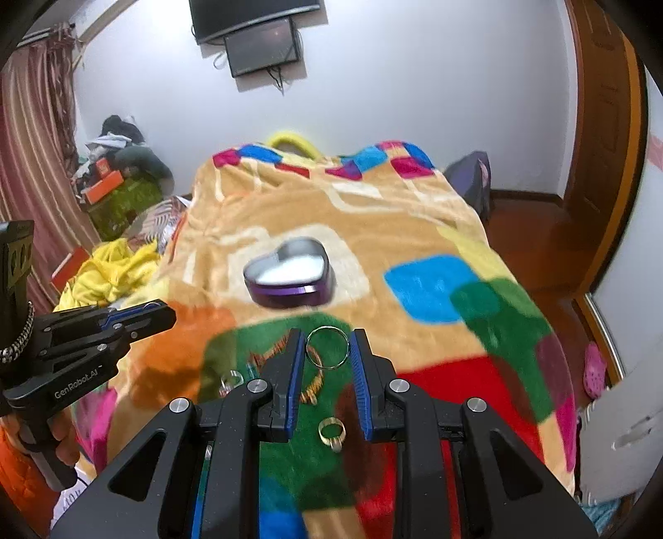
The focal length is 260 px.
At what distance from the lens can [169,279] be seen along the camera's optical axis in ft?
0.976

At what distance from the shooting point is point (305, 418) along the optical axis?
171 mm

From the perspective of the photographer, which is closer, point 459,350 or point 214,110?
point 459,350

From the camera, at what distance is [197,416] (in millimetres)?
65

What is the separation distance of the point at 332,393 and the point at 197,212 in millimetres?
635

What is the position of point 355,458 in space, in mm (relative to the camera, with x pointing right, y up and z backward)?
(22, -126, -142)

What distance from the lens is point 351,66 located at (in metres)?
1.052

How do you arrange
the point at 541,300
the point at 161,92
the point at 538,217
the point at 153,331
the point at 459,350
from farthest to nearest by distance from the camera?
the point at 538,217, the point at 161,92, the point at 541,300, the point at 459,350, the point at 153,331

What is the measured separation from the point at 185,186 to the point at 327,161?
1315 millimetres

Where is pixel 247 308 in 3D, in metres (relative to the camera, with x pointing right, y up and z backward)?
(-0.086, -0.039, -0.280)

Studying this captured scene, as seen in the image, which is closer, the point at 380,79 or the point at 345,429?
the point at 345,429

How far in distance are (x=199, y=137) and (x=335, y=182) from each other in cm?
125.6

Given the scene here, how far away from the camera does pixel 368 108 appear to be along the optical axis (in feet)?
3.990

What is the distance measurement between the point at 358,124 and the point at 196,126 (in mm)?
1036

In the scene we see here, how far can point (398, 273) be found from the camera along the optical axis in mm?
279

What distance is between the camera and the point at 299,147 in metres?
1.388

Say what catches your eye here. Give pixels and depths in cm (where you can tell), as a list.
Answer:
- thin silver hoop ring [327,346]
- tin [289,279]: 27.7 cm
- gold ring [332,431]

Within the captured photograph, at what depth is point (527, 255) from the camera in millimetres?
1055
